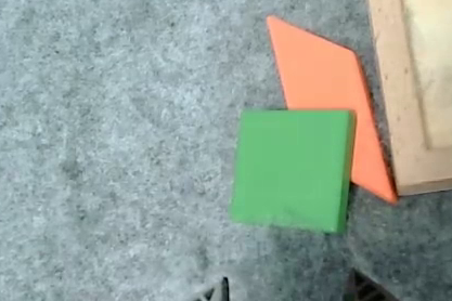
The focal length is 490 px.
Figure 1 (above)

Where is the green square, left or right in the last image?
Right

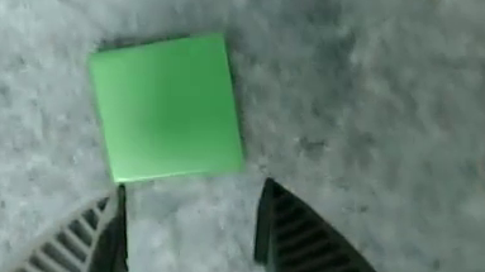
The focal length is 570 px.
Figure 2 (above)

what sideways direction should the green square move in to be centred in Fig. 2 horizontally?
Right

